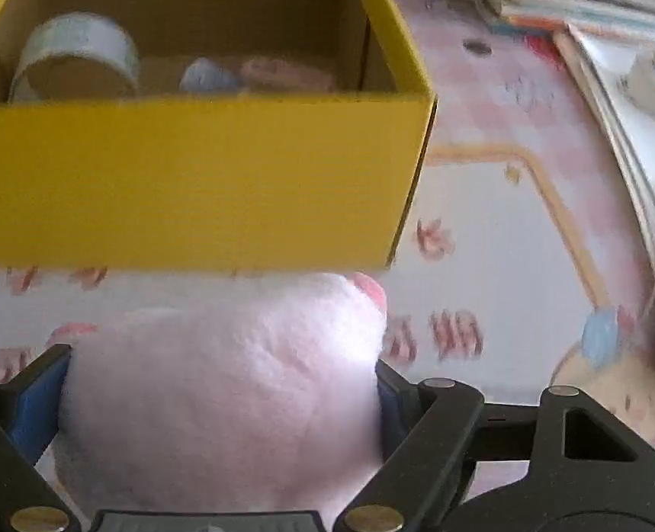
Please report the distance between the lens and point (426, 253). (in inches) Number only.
13.0
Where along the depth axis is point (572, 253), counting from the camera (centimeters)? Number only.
34.3
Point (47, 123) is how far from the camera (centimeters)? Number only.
20.6
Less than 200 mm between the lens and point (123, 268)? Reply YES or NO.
NO
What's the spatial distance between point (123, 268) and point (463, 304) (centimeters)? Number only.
18.8
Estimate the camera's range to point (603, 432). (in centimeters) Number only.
8.1
